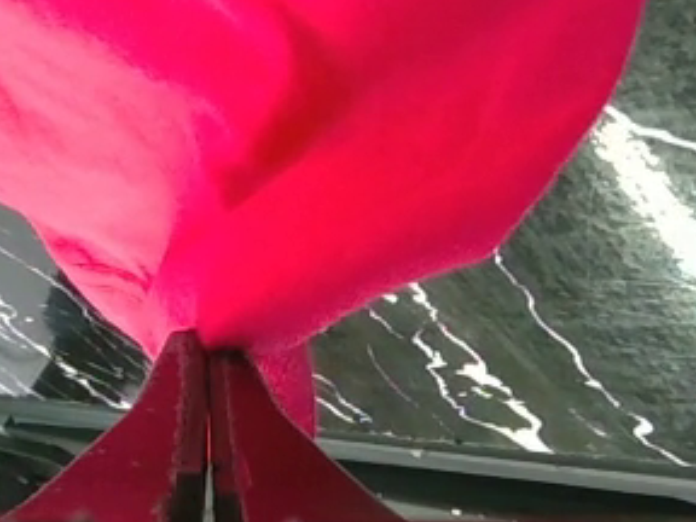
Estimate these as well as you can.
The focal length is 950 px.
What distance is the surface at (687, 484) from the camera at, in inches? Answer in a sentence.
The range from the camera to the surface at (687, 484) is 9.0 in.
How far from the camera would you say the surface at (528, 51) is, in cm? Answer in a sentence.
The camera is separated from the surface at (528, 51) by 13.0 cm.
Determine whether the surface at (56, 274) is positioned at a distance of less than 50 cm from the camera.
Yes.
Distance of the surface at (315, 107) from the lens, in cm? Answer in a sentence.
The distance from the camera to the surface at (315, 107) is 15.9 cm.
